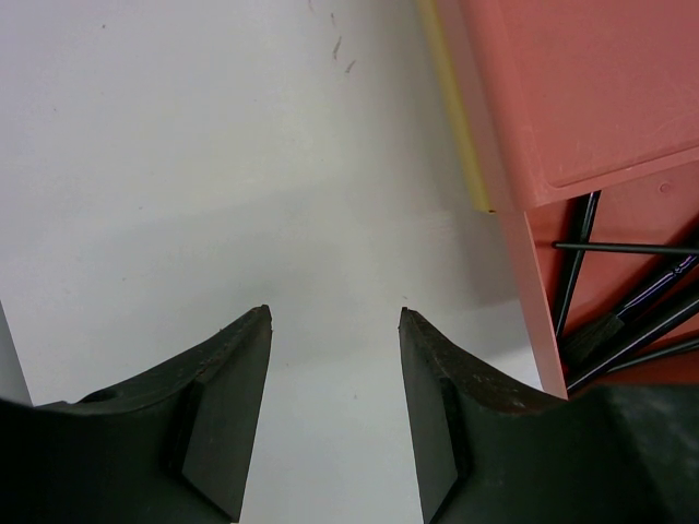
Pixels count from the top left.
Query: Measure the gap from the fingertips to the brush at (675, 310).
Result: 19.7 centimeters.
